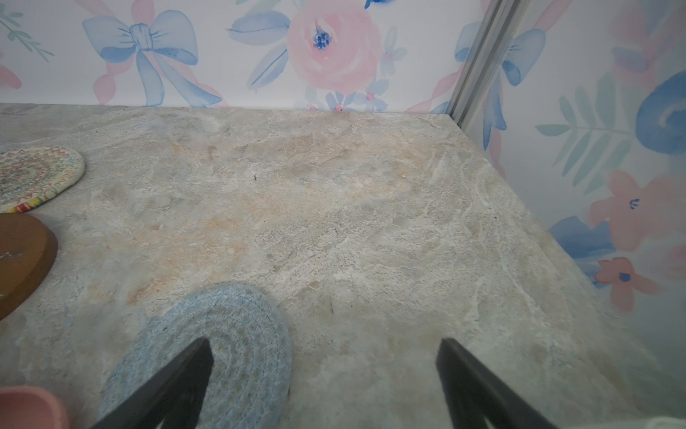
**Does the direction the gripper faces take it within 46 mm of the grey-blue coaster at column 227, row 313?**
no

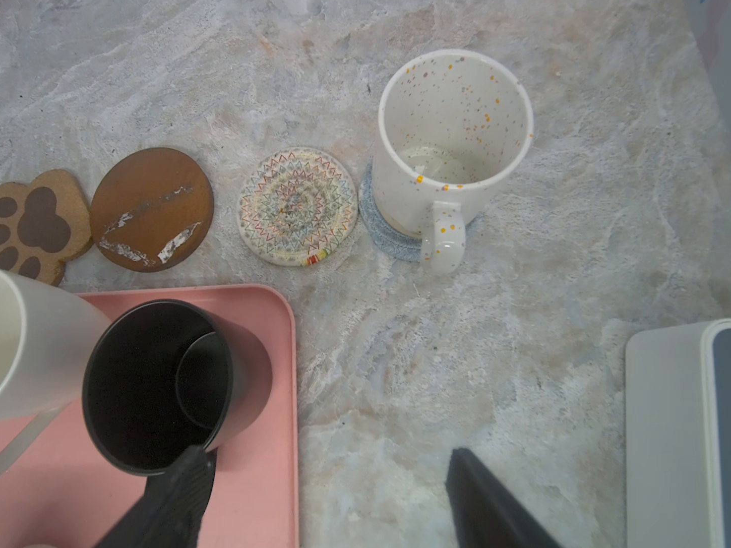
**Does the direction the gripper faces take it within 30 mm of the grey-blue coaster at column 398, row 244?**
no

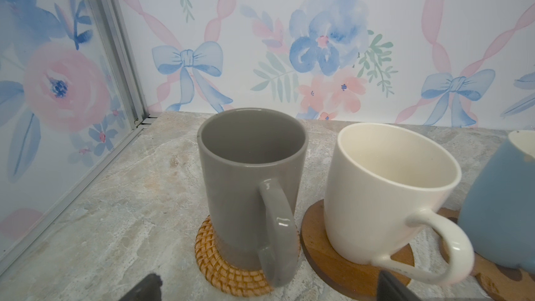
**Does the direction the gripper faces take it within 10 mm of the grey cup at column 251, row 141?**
no

